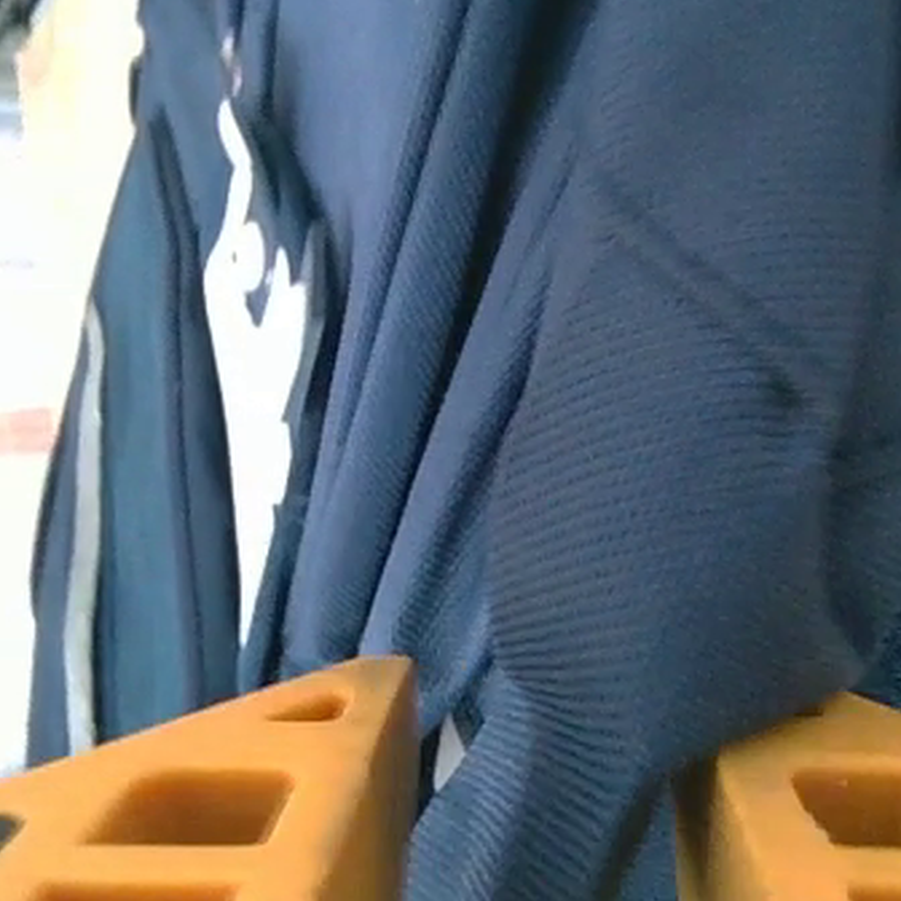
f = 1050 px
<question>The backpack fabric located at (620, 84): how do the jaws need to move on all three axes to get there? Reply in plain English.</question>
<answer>Getting the fingertips onto the backpack fabric requires moving 0 centimeters right, 5 centimeters up and 1 centimeter forward.</answer>
